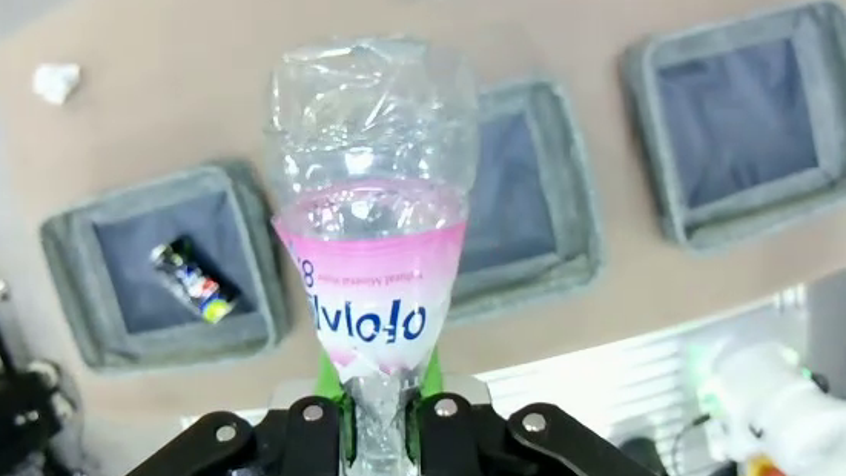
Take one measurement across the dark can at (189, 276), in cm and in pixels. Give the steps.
Real size ≈ 10.9 cm
Endpoints: (162, 245), (223, 315)
Apparent size = √((223 - 162)² + (315 - 245)²) = 93 px
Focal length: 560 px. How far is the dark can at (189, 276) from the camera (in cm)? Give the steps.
Depth = focal length · real size / apparent size = 560 · 10.9 / 93 = 65.6 cm
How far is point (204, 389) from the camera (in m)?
0.717
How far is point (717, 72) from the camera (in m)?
0.524
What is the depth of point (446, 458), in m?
0.095
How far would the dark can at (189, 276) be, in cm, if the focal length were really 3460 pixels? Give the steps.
Depth = focal length · real size / apparent size = 3460 · 10.9 / 93 = 405.5 cm
